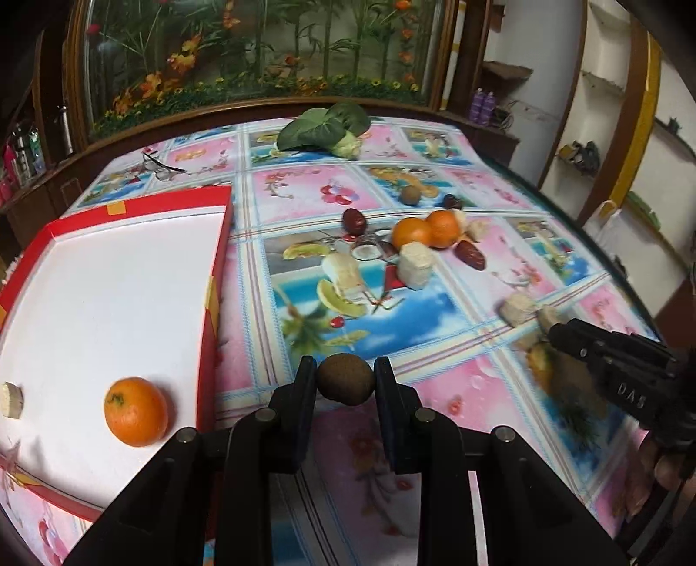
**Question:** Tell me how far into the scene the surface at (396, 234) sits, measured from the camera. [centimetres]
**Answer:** About 19.5 cm

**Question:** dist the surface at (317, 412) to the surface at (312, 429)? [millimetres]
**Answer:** About 9 mm

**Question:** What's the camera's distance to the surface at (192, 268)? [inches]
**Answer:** About 6.6 in

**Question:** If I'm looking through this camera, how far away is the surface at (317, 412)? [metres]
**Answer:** About 0.120 m

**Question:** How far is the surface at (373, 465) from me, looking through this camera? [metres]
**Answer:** About 0.104 m

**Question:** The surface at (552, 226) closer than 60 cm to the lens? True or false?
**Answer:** True

